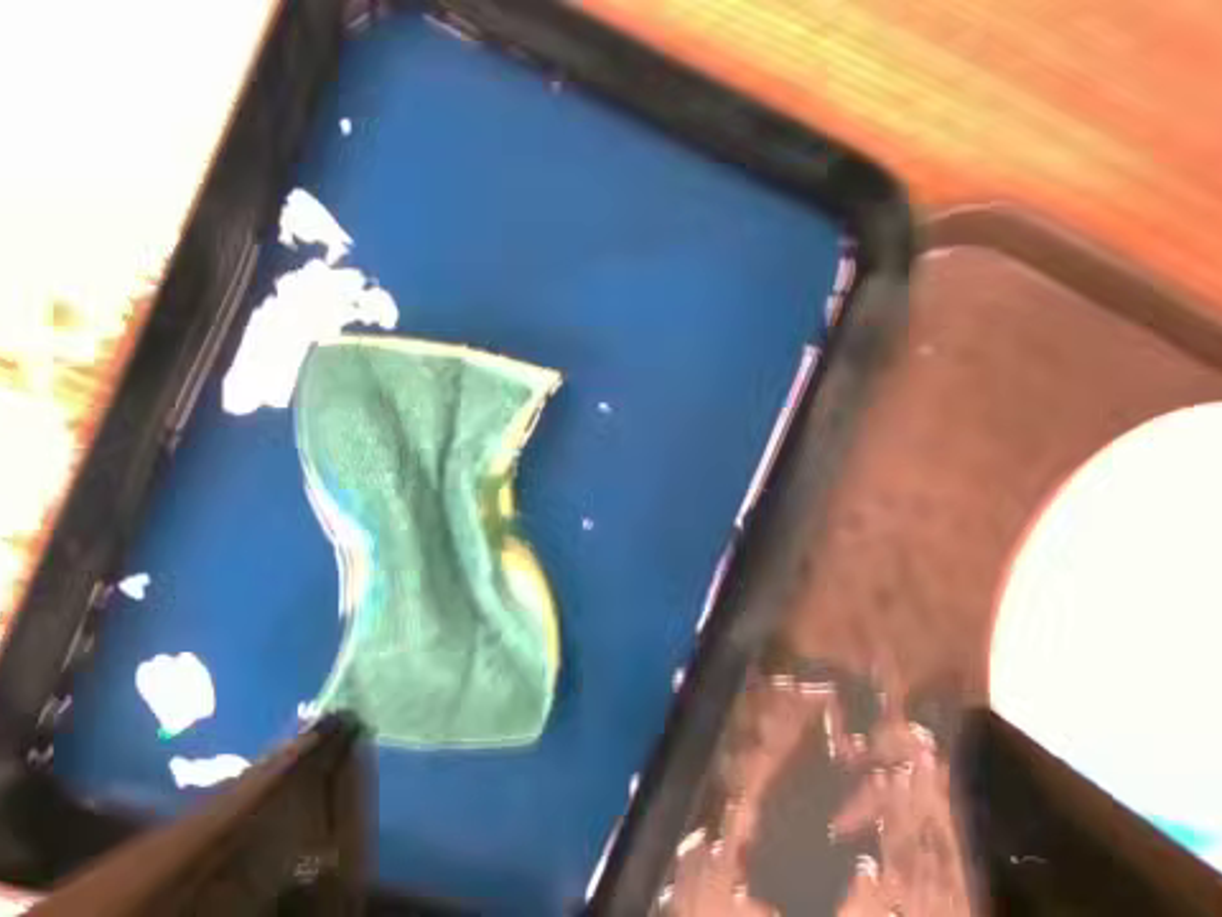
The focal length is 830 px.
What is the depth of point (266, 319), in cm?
24.2
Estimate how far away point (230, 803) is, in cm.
7.0
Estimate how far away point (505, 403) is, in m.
0.23
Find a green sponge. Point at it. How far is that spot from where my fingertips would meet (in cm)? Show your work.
Where the fingertips would meet: pixel (656, 753), depth ~ 9.5 cm
Green sponge: pixel (418, 411), depth ~ 22.5 cm
Ahead = object depth - fingertip depth = 22.5 - 9.5 = 13.0 cm
Right of the fingertips ~ -6.6 cm
Down from the fingertips ~ -4.7 cm
Total distance = sqrt(ahead**2 + right**2 + down**2) = sqrt(13.0**2 + (-6.6)**2 + (-4.7)**2) = 15.3 cm
